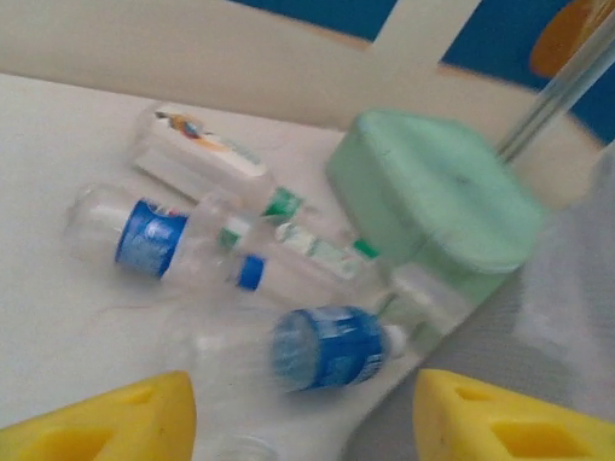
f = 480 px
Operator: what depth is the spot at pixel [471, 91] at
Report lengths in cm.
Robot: 77.7 cm
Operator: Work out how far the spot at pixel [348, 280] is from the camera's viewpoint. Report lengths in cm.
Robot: 41.5 cm
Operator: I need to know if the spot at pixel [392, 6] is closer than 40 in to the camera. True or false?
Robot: True
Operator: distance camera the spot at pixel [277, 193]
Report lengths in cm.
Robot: 46.5 cm
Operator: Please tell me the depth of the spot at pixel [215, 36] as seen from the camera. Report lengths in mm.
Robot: 559 mm
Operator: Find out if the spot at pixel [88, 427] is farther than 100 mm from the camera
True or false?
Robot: False
